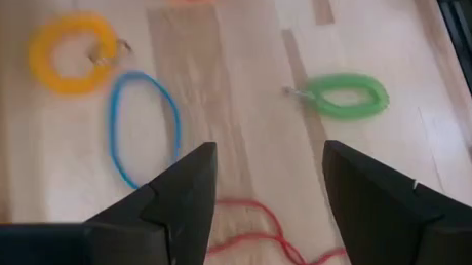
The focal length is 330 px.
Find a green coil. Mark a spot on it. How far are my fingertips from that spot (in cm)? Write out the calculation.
Where the fingertips would meet: pixel (275, 155), depth ≈ 11.0 cm
Green coil: pixel (347, 97), depth ≈ 23.2 cm
Ahead = object depth - fingertip depth = 23.2 - 11.0 = 12.2 cm
Right of the fingertips ≈ 6.2 cm
Down from the fingertips ≈ -1.9 cm
Total distance = √(ahead² + right² + down²) = √(12.2² + 6.2² + (-1.9)²) = 13.8 cm
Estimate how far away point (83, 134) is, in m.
0.194
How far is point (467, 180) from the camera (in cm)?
23.8
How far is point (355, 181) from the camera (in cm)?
8.3
